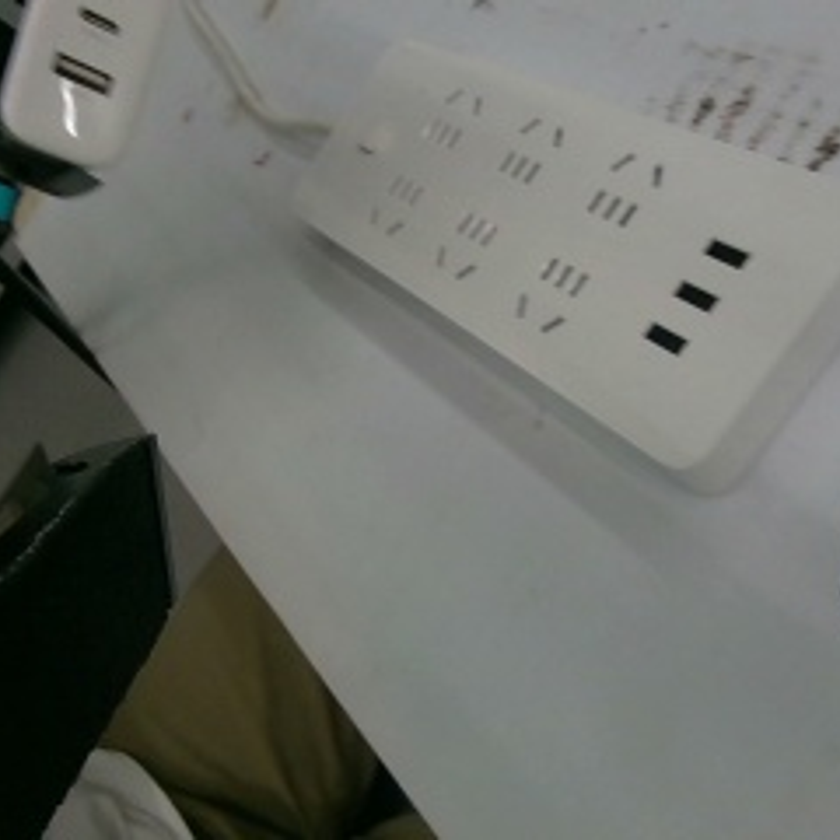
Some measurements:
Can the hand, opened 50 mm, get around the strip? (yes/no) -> no
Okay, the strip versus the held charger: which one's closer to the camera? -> Checking the strip against the held charger, the one with less depth is the held charger.
